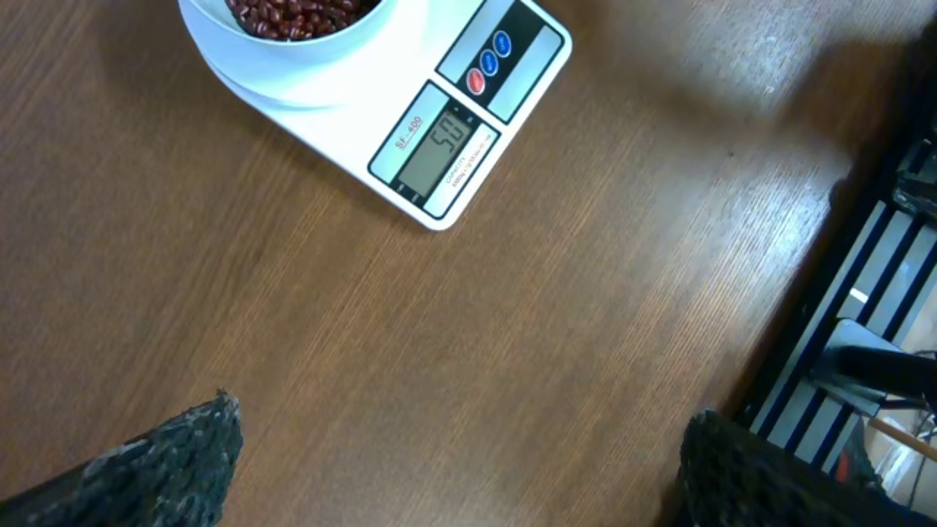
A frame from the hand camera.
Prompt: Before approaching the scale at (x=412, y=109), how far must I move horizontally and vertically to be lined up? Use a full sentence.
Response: The sideways and vertical offset from the gripper's axis to the scale is 34 mm left and 30 mm up.

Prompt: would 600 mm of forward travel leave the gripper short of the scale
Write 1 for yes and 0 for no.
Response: 0

